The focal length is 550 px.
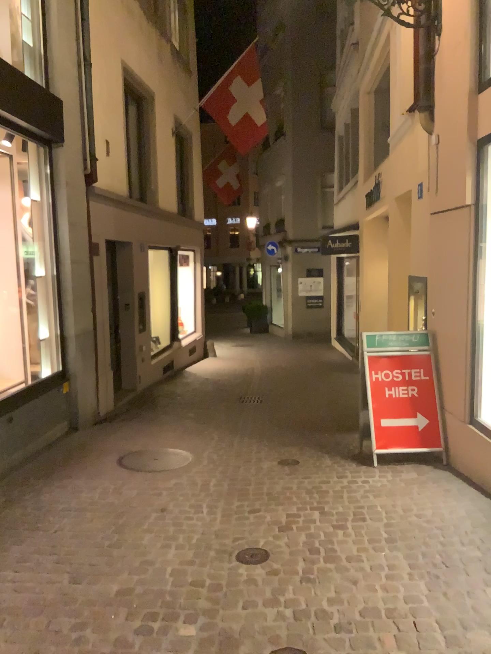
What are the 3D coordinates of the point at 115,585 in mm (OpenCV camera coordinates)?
(-696, 1428, 2951)

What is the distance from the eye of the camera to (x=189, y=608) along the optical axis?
2750mm

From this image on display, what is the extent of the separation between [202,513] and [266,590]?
1.06 meters

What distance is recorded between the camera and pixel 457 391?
452cm

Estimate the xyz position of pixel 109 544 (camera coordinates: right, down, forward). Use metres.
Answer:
(-0.84, 1.40, 3.41)

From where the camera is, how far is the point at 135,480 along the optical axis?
452 centimetres

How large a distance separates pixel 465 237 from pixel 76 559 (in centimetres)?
359

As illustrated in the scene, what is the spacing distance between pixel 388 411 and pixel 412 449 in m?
0.39

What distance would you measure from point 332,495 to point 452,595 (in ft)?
4.62

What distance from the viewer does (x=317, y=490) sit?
4.21m

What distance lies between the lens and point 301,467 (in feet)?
15.6

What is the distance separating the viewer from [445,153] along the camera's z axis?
4367mm

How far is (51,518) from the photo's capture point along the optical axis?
149 inches

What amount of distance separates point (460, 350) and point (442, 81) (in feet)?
6.99

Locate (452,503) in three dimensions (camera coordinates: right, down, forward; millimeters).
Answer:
(1449, 1278, 3818)

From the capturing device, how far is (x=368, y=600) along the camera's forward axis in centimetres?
273

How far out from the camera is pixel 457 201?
432cm
